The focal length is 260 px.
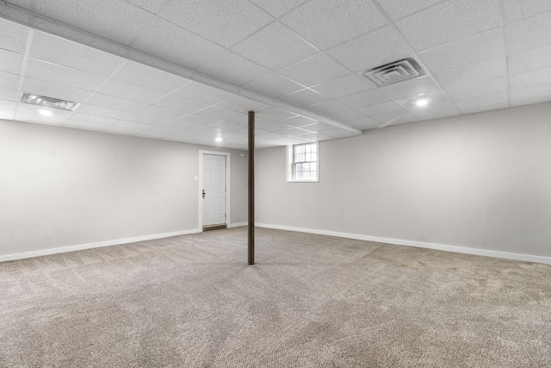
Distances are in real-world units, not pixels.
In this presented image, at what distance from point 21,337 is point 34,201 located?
3.84m

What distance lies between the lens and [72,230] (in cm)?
532

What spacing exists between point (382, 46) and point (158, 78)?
8.24 ft

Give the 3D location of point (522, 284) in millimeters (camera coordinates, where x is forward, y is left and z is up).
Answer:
(3311, -3169, -1294)

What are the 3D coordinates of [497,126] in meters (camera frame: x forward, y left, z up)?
(4.64, -3.99, 1.04)

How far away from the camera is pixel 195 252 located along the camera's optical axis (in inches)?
201

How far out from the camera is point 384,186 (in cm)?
596

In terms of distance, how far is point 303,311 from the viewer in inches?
102

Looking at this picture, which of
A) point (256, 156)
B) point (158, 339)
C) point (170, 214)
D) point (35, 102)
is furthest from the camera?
point (256, 156)

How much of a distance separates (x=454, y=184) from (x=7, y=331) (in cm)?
662

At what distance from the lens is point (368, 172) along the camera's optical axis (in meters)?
6.21

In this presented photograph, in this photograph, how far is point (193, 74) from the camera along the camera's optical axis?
3.09 metres

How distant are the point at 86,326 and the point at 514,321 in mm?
3953

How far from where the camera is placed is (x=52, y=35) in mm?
2184

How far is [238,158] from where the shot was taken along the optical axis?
8.63 meters

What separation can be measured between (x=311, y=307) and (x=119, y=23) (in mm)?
3184

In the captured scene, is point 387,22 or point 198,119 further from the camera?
point 198,119

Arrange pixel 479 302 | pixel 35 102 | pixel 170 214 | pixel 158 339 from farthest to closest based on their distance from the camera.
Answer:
pixel 170 214 → pixel 35 102 → pixel 479 302 → pixel 158 339

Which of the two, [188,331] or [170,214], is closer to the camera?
[188,331]

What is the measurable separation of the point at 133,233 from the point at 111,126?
2.54 metres

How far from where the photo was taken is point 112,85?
3262mm

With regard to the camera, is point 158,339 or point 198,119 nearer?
point 158,339

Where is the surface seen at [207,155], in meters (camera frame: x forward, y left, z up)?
(7.84, 2.08, 0.86)
